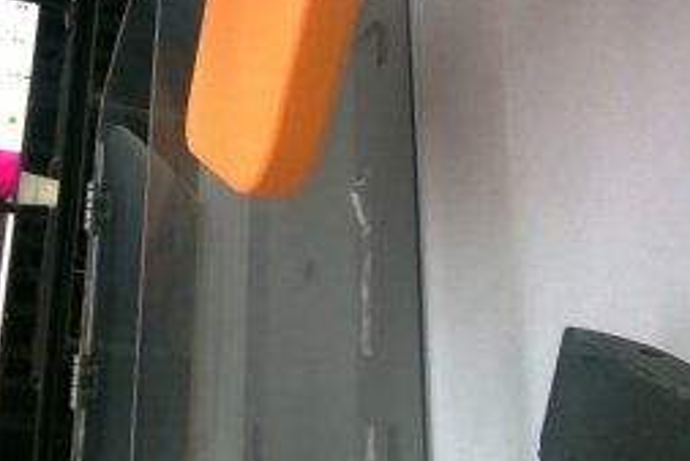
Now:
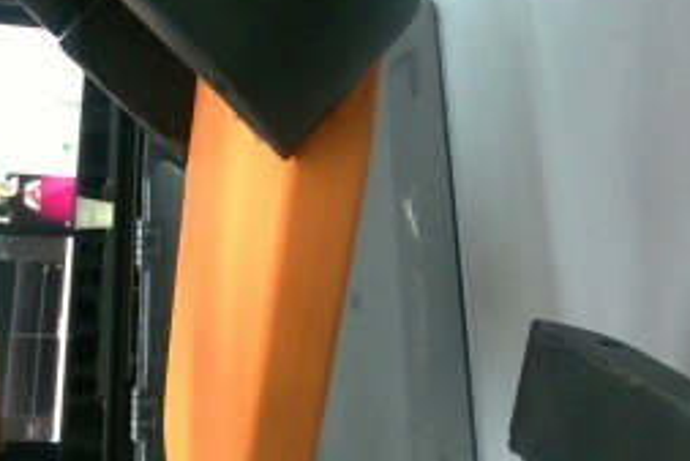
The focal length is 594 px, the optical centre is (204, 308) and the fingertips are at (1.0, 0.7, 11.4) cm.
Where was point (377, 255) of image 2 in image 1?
[332, 232]
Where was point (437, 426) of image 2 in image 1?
[384, 396]
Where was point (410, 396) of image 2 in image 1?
[362, 365]
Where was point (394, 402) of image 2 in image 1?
[345, 370]
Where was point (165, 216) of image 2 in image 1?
[118, 182]
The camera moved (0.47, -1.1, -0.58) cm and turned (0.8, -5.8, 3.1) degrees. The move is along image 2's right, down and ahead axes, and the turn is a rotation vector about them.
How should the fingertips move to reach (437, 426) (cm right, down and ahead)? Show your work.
Match in image 1: (384, 396)
Lens distortion: small
Without the rotation = (384, 396) rotated by (-0.8, 5.8, -3.1) degrees = (457, 396)
Shift in y = 396 - 426 = -30 px
Pixels from centre = 396 - 308 = 88 px
Depth = (focal length × move down - pixels from centre × move ahead) / shift = (594 × (-1.1) - 88 × (-0.58)) / (-30) = (-653.4 - (-51.04)) / (-30) = -602.36 / (-30) = 20.1 cm
Right of the camera = (x - centre x) × depth / focal length = (437 - 204) × 20.1 / 594 = 7.9 cm
Down from the camera = (y - centre y) × depth / focal length = (426 - 308) × 20.1 / 594 = 4.0 cm
Offset = (right, down, depth) - fingertips = (7.9, 4.0, 20.1) - (1.0, 0.7, 11.4) = (6.9, 3.3, 8.7) cm
Between the fingers? no
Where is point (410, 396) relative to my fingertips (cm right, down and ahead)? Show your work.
Match in image 1: (362, 365)
Lens distortion: small
Without the rotation = (362, 365) rotated by (-0.8, 5.8, -3.1) degrees = (432, 365)
Shift in y = 365 - 396 = -31 px
Pixels from centre = 365 - 308 = 57 px
Depth = (focal length × move down - pixels from centre × move ahead) / shift = (594 × (-1.1) - 57 × (-0.58)) / (-31) = (-653.4 - (-33.06)) / (-31) = -620.34 / (-31) = 20.0 cm
Right of the camera = (x - centre x) × depth / focal length = (410 - 204) × 20.0 / 594 = 6.9 cm
Down from the camera = (y - centre y) × depth / focal length = (396 - 308) × 20.0 / 594 = 3.0 cm
Offset = (right, down, depth) - fingertips = (6.9, 3.0, 20.0) - (1.0, 0.7, 11.4) = (5.9, 2.3, 8.6) cm
Between the fingers? no
